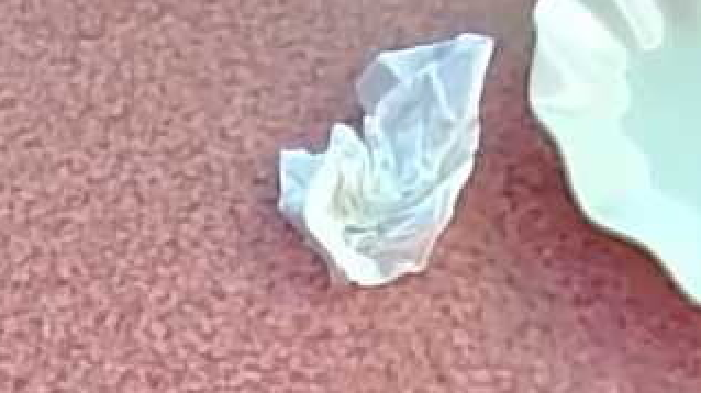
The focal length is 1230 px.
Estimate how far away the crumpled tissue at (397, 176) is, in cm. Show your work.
Edge pixels: (491, 38), (298, 234)
Real size ≈ 9.8 cm
Size in the image = √((491 − 298)² + (234 − 38)²) = 275 px
Depth = focal length × real size ÷ size in the image = 1230 × 9.8 ÷ 275 = 43.8 cm
